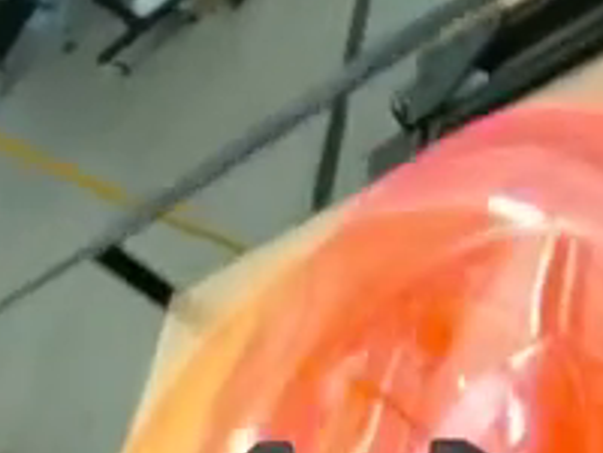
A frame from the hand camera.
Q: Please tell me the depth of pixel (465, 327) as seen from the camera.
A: 0.21 metres
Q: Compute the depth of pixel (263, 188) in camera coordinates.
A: 2.64 metres
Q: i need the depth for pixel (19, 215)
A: 4.14 metres
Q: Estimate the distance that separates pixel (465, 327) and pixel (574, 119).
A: 0.05 metres
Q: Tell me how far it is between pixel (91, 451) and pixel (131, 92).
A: 1.84 metres
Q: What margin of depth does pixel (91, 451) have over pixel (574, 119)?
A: 2.27 metres
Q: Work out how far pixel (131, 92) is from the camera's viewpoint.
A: 3.95 metres
